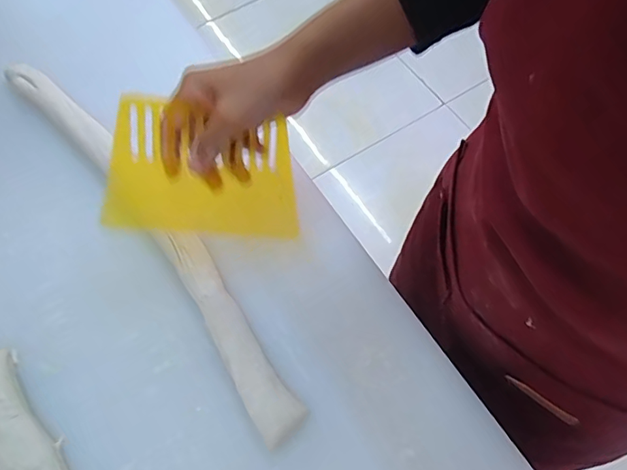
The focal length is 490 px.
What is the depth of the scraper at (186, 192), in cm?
39.3
